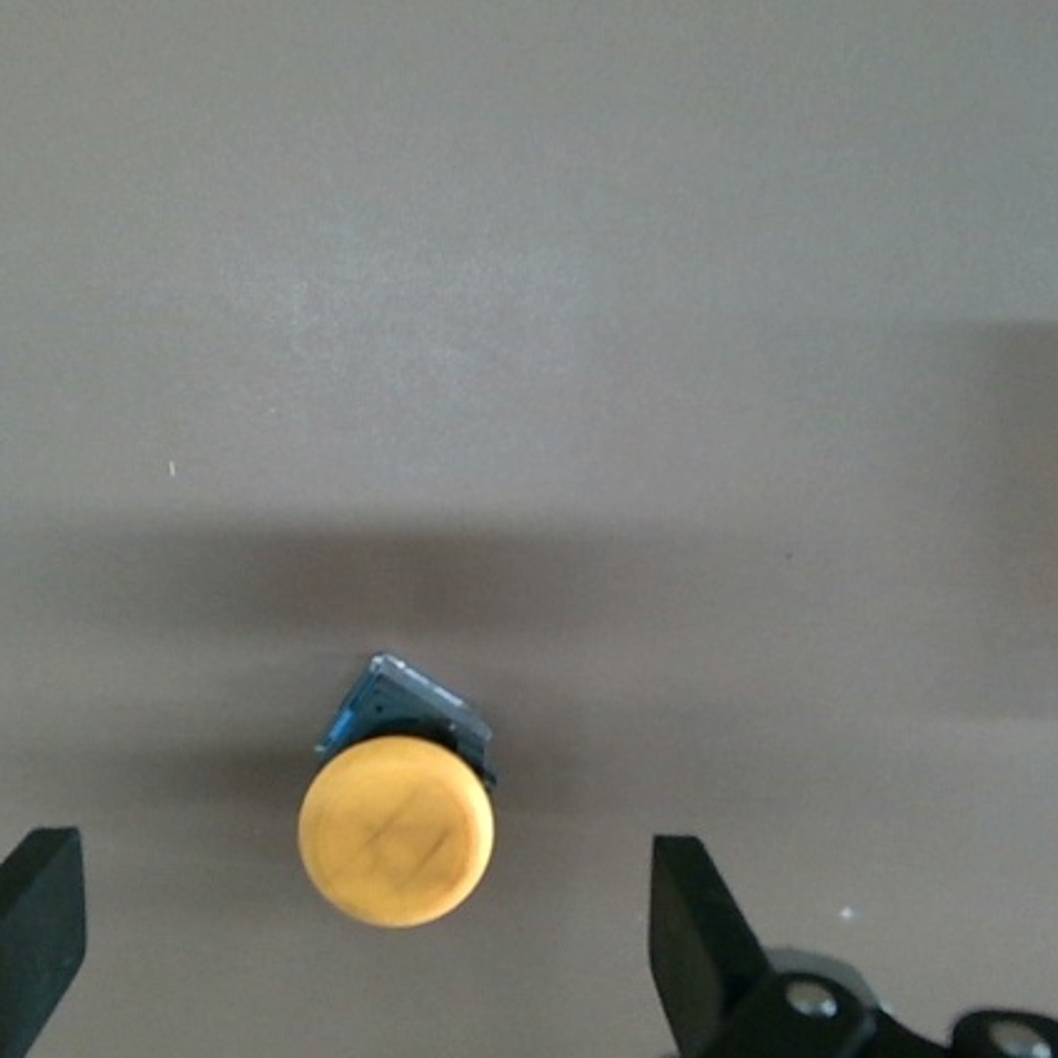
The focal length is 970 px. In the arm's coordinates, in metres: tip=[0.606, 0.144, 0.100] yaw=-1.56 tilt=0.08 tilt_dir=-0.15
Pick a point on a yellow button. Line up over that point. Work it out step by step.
Yellow button: at (395, 834)
Spot straight below the gripper: (382, 808)
Gap right in the image ~ 0.003 m
Gap up in the image ~ -0.006 m
Image right, in the arm's axes = (cos(yaw), sin(yaw)) = (cos(-1.56), sin(-1.56)) = (0.011, -1.000)
Image up, in the arm's axes = (-sin(yaw), cos(yaw)) = (1.000, 0.011)
Move = gap right * image right + gap up * image up = 0.003 * (0.011, -1.000) + (-0.006) * (1.000, 0.011) = (-0.006, -0.003) m
Goal = tip + move = (0.606, 0.144) + (-0.006, -0.003) = (0.600, 0.141) m
Length of the move = sqrt((-0.006)**2 + (-0.003)**2) = 0.007 m
Lined up to begin with (within 0.02 m)? 0.007 < 0.02, so yes
